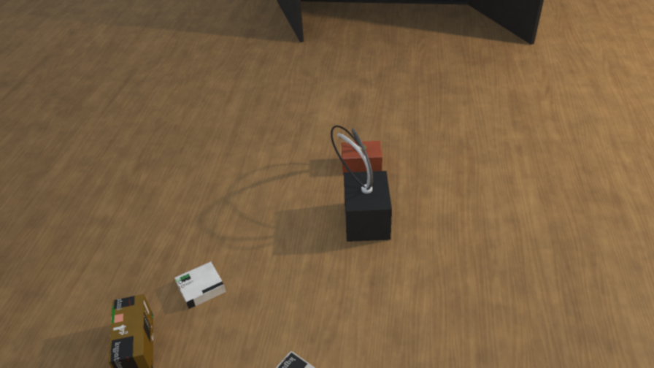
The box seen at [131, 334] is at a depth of 3.5 ft.
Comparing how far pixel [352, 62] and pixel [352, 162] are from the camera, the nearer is pixel [352, 162].
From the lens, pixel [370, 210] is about 4.0 ft away.
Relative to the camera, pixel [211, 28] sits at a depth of 7.0 ft.
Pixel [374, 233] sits 4.2 ft from the camera.
